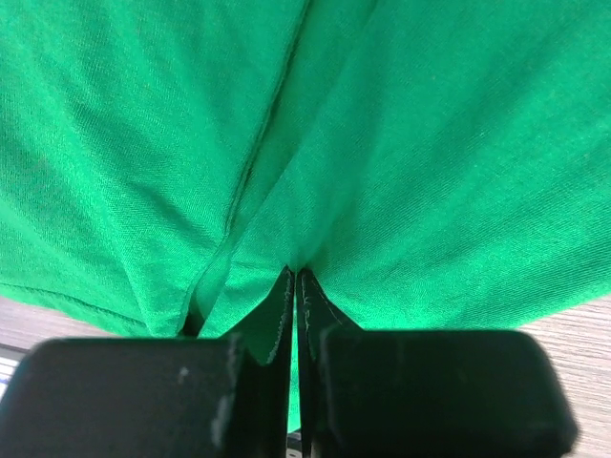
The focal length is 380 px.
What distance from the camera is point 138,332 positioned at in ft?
0.674

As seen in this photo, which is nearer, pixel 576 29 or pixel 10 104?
pixel 576 29

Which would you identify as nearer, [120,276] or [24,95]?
[24,95]

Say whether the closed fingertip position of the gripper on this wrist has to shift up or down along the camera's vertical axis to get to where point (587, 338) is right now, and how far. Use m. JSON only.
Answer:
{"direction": "down", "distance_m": 0.021}

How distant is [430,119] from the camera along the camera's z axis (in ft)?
0.325

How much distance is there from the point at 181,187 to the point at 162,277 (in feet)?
0.164

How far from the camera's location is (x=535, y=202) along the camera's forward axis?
0.349 feet

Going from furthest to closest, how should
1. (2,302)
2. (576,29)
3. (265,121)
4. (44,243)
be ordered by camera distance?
1. (2,302)
2. (44,243)
3. (265,121)
4. (576,29)

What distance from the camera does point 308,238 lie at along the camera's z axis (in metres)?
0.132

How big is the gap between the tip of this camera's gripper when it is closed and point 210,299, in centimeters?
4.4

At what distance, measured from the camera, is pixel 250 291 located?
0.155 m

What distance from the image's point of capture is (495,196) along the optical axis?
10.8 centimetres

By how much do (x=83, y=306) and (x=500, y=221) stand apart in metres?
0.209

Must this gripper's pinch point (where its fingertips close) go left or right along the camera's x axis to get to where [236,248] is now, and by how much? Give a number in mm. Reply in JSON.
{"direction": "left", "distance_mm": 23}

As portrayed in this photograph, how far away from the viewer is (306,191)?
0.395 feet

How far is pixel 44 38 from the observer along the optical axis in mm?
107

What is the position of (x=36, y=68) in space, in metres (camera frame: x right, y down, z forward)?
(-0.083, -0.050, 0.114)

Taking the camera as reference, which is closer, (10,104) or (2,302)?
(10,104)

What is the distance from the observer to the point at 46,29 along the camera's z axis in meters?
0.105

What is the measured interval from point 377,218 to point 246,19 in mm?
68

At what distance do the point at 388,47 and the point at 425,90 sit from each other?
14mm

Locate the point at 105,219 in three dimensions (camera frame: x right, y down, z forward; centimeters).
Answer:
(-8.1, -0.5, 15.0)

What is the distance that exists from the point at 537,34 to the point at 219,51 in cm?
7.6

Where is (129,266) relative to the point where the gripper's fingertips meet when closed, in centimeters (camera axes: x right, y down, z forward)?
(-7.2, -0.3, 1.0)

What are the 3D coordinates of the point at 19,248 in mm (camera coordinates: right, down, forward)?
(-142, 9, 183)

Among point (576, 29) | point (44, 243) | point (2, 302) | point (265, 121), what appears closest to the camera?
point (576, 29)
